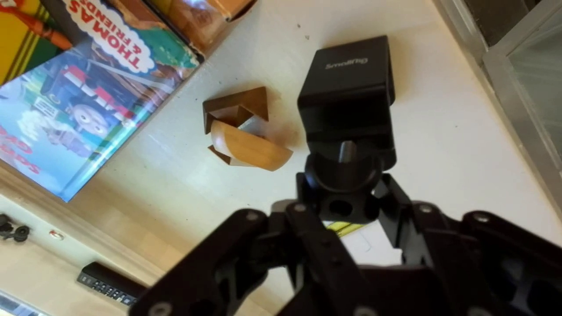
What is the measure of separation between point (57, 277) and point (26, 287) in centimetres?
3.2

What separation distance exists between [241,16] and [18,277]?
1.376ft

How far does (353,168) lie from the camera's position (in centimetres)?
14.9

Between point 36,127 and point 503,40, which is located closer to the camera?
point 36,127

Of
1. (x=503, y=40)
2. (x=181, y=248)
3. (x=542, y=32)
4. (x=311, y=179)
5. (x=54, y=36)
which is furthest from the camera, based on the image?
(x=503, y=40)

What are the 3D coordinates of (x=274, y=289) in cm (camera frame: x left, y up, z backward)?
(1.4, -20.5, -50.6)

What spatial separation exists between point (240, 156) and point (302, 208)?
14.0cm

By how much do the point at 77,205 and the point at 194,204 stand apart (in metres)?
0.151

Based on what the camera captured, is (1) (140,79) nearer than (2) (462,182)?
Yes

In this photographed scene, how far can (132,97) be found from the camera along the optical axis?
0.693ft

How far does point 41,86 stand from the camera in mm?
226

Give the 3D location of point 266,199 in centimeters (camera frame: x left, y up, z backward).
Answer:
(1.9, -4.4, -35.2)

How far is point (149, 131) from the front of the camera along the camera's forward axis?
1.066ft

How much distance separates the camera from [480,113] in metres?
0.223

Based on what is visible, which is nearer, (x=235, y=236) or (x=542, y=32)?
(x=235, y=236)

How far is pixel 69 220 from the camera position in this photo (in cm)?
38.4

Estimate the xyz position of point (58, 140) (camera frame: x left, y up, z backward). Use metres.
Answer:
(0.185, 0.016, -0.265)

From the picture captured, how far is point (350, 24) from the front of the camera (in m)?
0.205

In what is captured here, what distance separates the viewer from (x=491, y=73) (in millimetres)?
1040

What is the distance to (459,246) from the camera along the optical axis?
0.096 metres

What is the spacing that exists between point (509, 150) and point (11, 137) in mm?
404

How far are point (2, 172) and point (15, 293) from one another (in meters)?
0.144

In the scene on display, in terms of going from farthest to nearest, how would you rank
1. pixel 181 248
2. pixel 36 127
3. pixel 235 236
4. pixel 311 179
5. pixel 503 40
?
pixel 503 40
pixel 181 248
pixel 36 127
pixel 311 179
pixel 235 236
